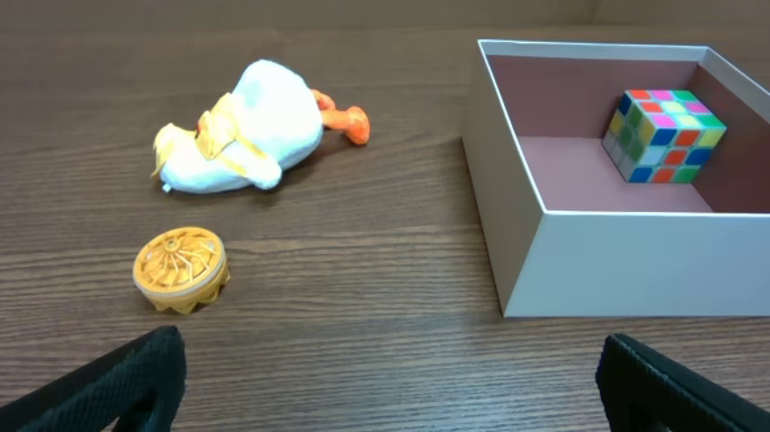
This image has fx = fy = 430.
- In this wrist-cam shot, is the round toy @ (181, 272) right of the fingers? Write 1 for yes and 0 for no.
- 0
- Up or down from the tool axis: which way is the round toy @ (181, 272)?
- Down.
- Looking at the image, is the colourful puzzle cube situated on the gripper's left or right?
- Right.
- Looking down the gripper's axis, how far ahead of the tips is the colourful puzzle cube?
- 23.9 cm.
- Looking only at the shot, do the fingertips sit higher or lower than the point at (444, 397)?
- Higher.
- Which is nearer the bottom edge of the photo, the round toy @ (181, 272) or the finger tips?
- The finger tips.
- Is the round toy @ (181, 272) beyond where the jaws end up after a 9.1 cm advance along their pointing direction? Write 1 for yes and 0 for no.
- 1
